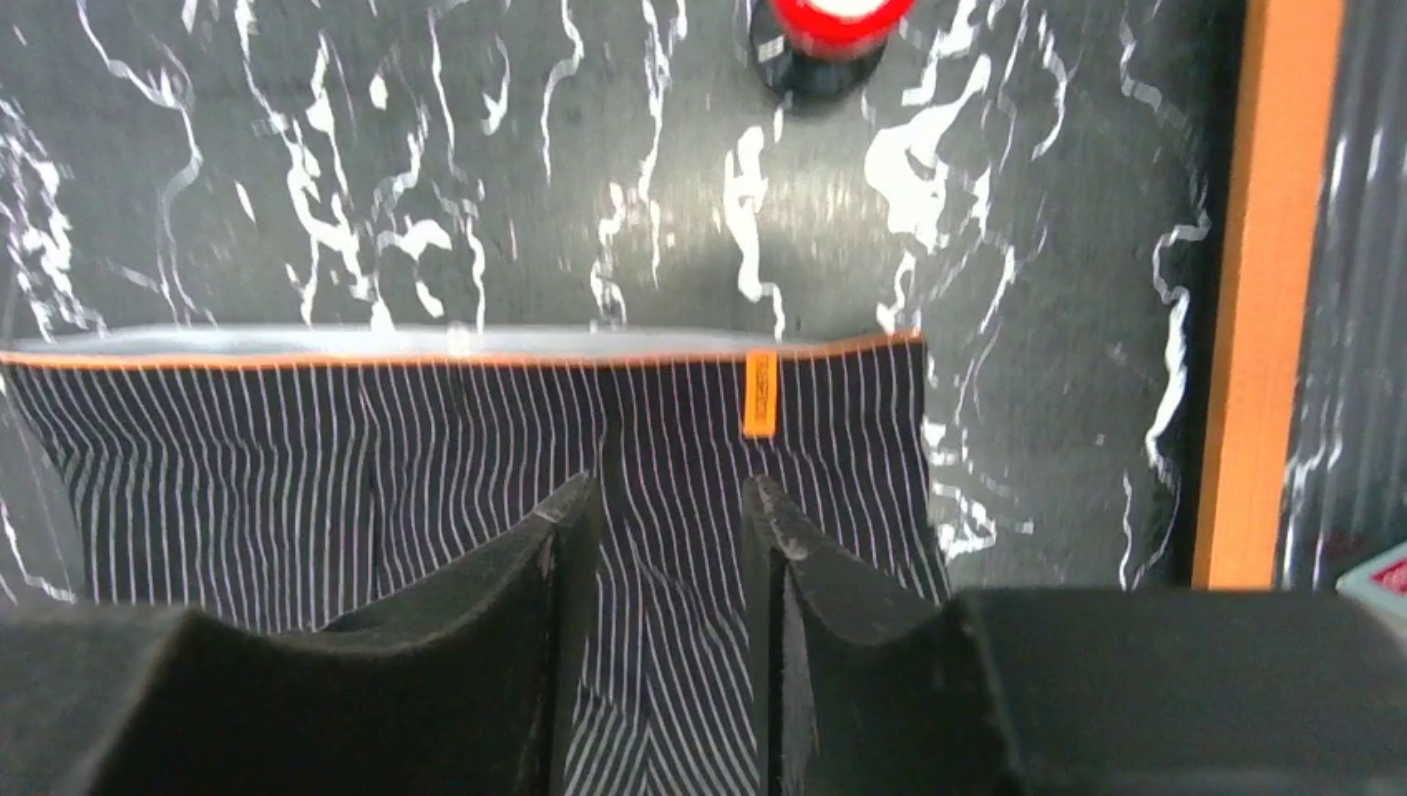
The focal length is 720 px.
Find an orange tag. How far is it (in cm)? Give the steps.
Location: (759, 397)
Edge pixels: (759, 352), (759, 436)
Span in pixels = 436 - 352 = 84 px
True span ~ 2.9 cm
Depth = focal length * true span / span in pixels = 720 * 2.9 / 84 = 24.9 cm
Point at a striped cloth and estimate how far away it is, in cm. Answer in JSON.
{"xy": [291, 480], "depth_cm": 25.9}
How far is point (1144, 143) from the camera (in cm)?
22.7
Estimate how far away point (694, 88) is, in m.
0.228
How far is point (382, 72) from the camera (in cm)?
23.1
